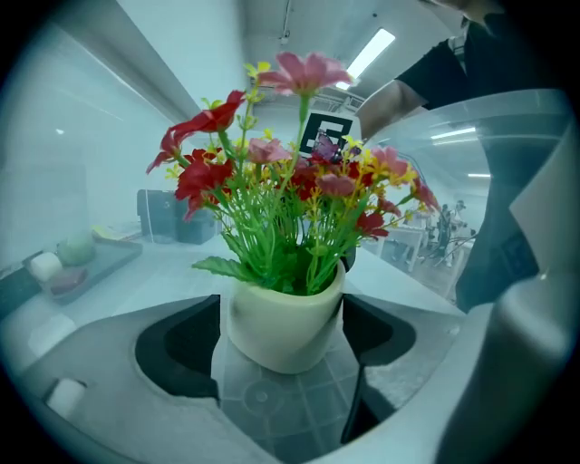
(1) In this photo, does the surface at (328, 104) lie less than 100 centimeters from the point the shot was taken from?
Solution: No.
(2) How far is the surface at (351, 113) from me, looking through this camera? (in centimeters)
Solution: It's about 214.2 centimeters away.
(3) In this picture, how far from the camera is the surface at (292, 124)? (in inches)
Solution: Maybe 103.9 inches.
